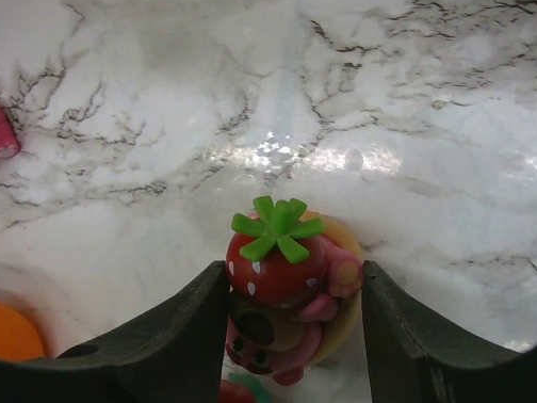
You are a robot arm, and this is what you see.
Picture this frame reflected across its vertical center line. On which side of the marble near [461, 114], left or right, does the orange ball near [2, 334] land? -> right
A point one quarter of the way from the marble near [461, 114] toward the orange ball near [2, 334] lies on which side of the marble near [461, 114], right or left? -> left
